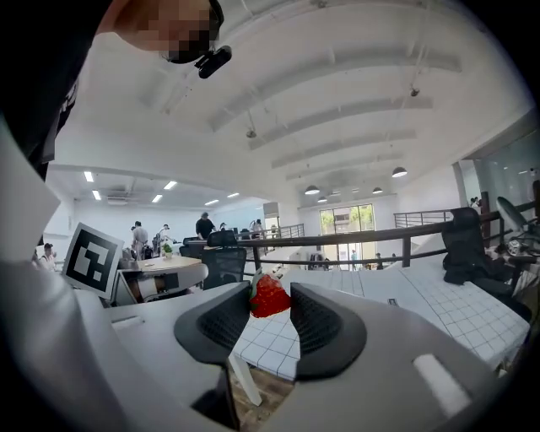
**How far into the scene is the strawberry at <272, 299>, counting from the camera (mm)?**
That's 90 mm.

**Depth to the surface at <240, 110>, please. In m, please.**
Maybe 2.106 m.

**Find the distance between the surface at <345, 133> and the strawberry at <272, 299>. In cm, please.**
My estimate is 475.0 cm.

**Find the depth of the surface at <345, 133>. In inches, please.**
Roughly 126.3 in from the viewpoint.

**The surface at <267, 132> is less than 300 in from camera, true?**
yep

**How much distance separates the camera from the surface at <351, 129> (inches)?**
The depth is 117.6 in.

